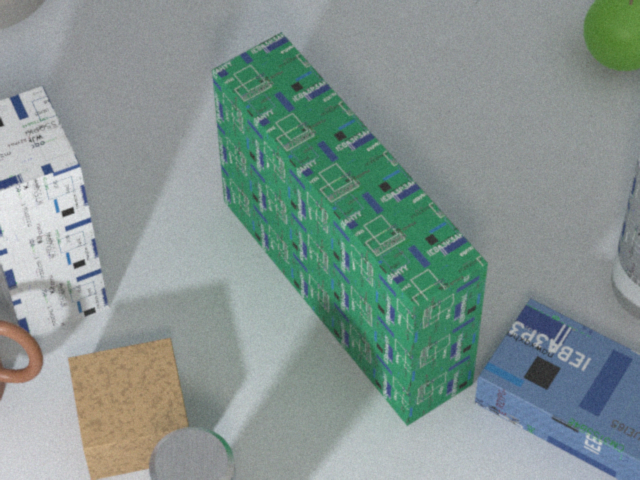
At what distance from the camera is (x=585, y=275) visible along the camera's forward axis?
1.362 meters

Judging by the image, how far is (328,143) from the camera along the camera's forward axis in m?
1.230

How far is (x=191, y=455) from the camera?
1133 mm

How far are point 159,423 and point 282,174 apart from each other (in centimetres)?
18.8

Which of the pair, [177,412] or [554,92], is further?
[554,92]

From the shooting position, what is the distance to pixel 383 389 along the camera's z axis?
129.7 cm

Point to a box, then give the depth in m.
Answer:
[349,228], 1.192 m

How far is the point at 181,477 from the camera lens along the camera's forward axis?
1.125 m

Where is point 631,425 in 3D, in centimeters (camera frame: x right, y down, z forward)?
(21.2, 12.6, 124.9)

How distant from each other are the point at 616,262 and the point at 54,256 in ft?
1.326

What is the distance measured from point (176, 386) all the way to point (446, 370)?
186mm

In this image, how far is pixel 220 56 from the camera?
4.856 ft

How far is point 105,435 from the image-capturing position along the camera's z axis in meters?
1.238

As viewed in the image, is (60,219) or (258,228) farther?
(258,228)

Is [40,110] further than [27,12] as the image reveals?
No

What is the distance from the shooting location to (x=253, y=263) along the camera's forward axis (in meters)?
1.370

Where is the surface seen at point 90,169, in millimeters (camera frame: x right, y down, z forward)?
(-178, -55, 1419)
